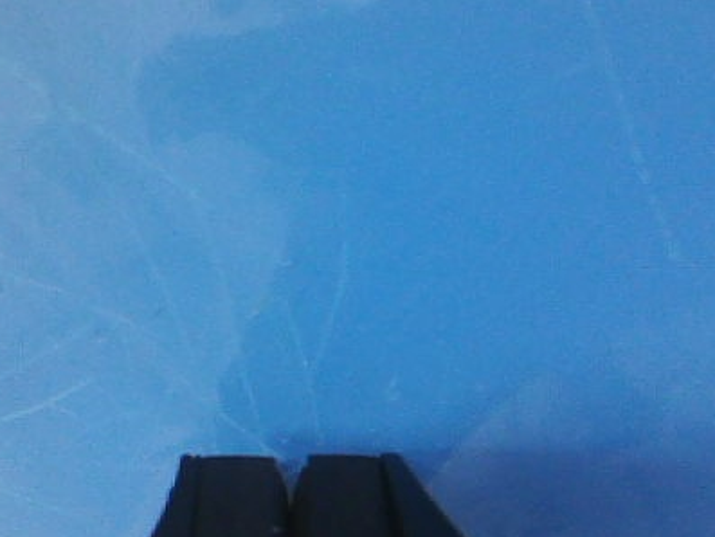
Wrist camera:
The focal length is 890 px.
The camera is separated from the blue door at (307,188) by 11.2 centimeters.
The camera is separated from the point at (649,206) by 10.8 centimeters.
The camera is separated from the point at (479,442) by 12.6 centimeters.
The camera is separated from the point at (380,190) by 11.0 centimeters.
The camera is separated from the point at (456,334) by 11.8 centimeters.
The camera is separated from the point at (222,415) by 12.9 centimeters.
